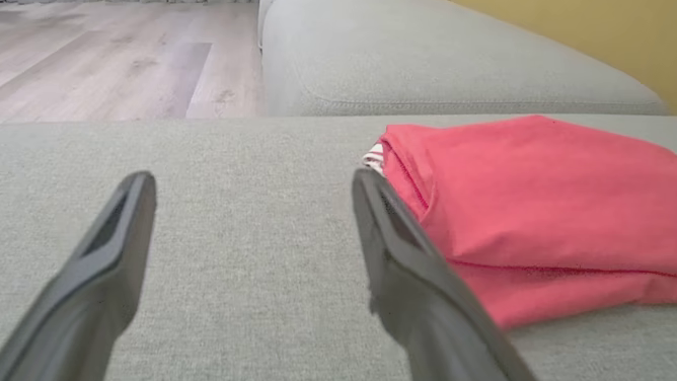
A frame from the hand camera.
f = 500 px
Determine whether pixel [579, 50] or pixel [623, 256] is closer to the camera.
Pixel [623, 256].
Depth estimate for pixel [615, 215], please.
28.8 centimeters.
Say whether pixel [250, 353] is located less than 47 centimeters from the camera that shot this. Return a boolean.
True
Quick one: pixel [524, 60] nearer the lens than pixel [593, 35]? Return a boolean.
True
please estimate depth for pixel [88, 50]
207.8 centimeters.
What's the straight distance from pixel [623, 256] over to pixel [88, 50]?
231.6 centimeters.
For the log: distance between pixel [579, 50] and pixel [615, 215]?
86.3 centimeters.
